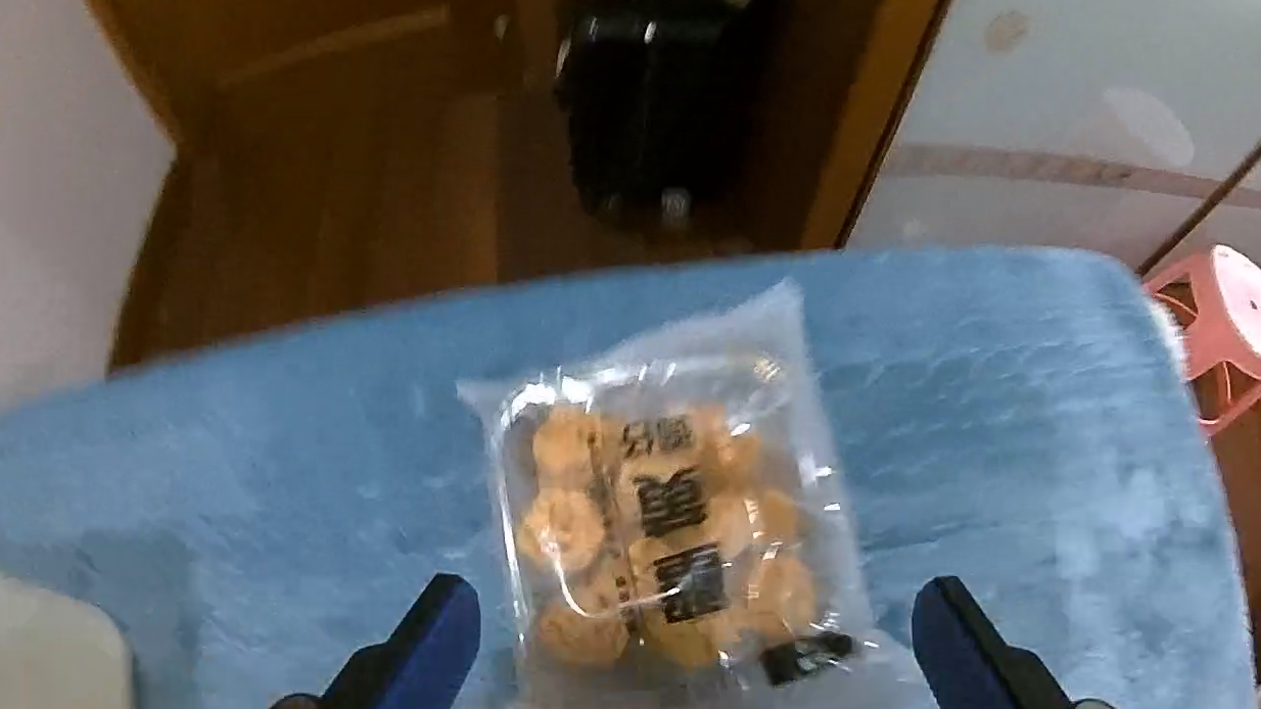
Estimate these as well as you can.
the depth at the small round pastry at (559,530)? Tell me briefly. Depth: 150 mm.
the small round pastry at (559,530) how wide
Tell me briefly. About 20 mm, judging by the image.
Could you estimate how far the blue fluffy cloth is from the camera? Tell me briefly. 179 mm, roughly.
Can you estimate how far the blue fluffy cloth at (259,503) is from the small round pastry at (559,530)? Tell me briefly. Best guess: 120 mm.
